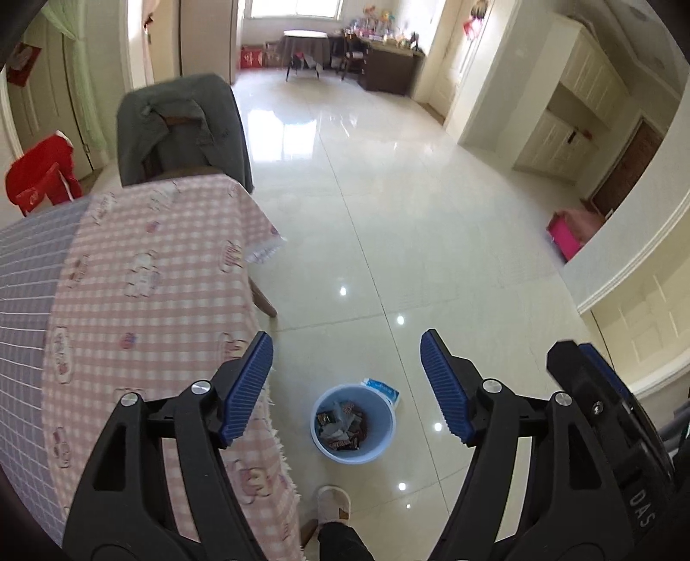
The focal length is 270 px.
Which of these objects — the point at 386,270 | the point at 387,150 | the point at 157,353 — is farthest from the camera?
the point at 387,150

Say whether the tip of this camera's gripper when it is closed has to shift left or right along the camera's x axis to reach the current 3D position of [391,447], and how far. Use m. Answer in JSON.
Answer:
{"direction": "right", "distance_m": 0.171}

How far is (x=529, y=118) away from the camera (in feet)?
6.565

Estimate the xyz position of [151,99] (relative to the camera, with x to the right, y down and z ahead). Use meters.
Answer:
(-0.711, -0.610, 0.628)

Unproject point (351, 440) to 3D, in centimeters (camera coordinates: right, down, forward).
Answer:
(2.1, 58.6, 75.4)

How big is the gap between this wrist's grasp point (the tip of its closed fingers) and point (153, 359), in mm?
273

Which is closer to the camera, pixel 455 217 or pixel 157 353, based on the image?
pixel 157 353

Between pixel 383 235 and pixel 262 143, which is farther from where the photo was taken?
pixel 262 143

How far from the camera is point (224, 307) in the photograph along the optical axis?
308 mm

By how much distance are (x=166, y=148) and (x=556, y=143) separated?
12.074 ft

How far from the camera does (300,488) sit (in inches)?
26.37

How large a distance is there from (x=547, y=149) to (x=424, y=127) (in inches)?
61.74

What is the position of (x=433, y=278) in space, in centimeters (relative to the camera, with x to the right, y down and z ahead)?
(45.1, 6.1, 131.0)

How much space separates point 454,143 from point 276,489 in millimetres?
2943

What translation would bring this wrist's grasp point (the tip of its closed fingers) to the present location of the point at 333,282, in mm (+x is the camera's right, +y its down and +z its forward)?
(-52, 38, 1063)

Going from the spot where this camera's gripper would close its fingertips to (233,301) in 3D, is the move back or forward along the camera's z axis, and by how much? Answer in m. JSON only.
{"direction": "forward", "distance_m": 0.185}

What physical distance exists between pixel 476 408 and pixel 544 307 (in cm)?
176.4

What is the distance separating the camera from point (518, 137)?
7.286 feet

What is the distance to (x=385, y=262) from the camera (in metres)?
1.314

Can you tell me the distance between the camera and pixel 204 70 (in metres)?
2.286

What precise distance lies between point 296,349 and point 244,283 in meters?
0.714

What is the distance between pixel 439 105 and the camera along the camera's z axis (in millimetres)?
2916

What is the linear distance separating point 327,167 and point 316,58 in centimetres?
224.1

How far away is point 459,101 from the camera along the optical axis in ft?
7.345

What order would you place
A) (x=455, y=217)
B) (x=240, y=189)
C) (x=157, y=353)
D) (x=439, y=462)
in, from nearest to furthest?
(x=157, y=353), (x=240, y=189), (x=439, y=462), (x=455, y=217)

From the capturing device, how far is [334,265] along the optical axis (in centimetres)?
125.0

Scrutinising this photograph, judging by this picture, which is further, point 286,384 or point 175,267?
point 286,384
